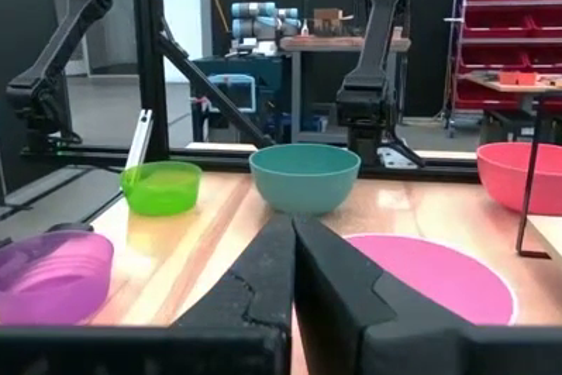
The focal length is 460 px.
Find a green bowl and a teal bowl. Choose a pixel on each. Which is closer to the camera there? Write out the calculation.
Green bowl: at (161, 183), depth ≈ 67.0 cm
Teal bowl: at (299, 176), depth ≈ 56.0 cm
Comparison: 56.0 < 67.0
Closer to the camera: teal bowl
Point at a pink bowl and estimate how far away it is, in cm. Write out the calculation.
Location: (445, 275)
Edge pixels: (374, 234), (516, 315)
Span in pixels = √((516 - 374)² + (315 - 234)²) = 163 px
Real span ≈ 12.4 cm
Distance = focal length · real span / span in pixels = 460 · 12.4 / 163 = 35.0 cm
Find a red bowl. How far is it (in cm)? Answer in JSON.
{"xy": [558, 183], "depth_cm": 53.2}
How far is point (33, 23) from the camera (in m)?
2.91
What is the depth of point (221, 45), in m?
4.52
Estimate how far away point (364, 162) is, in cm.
74.6
